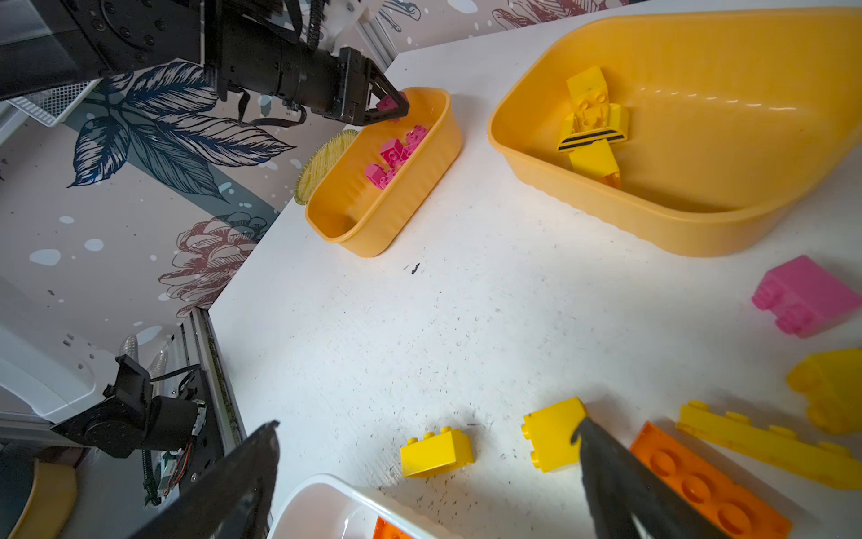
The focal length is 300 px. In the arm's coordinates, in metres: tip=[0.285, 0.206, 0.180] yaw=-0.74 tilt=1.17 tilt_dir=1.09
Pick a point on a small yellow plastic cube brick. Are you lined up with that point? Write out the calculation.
Small yellow plastic cube brick: pixel (435, 455)
Spot straight below the gripper: (538, 469)
Error right in the image: about -0.074 m
Error up in the image: about 0.011 m
Image right, in the arm's axes = (cos(yaw), sin(yaw)) = (cos(-0.74), sin(-0.74)) = (0.738, -0.674)
Image up, in the arm's axes = (-sin(yaw), cos(yaw)) = (0.674, 0.738)
Move = error right * image right + error up * image up = -0.074 * (0.738, -0.674) + 0.011 * (0.674, 0.738) = (-0.047, 0.058) m
New position = tip + move = (0.285, 0.206) + (-0.047, 0.058) = (0.238, 0.264) m
Distance to move = sqrt((-0.047)^2 + 0.058^2) = 0.075 m
Lined up (within 0.02 m)? 0.075 >= 0.02, so no
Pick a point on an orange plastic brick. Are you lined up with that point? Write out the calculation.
Orange plastic brick: pixel (732, 508)
Spot straight below the gripper: (538, 469)
Error right in the image: about 0.090 m
Error up in the image: about -0.019 m
Image right, in the arm's axes = (cos(yaw), sin(yaw)) = (cos(-0.74), sin(-0.74)) = (0.738, -0.674)
Image up, in the arm's axes = (-sin(yaw), cos(yaw)) = (0.674, 0.738)
Move = error right * image right + error up * image up = 0.090 * (0.738, -0.674) + (-0.019) * (0.674, 0.738) = (0.054, -0.075) m
New position = tip + move = (0.285, 0.206) + (0.054, -0.075) = (0.339, 0.131) m
Distance to move = sqrt(0.054^2 + (-0.075)^2) = 0.092 m
Lined up (within 0.02 m)? 0.092 >= 0.02, so no
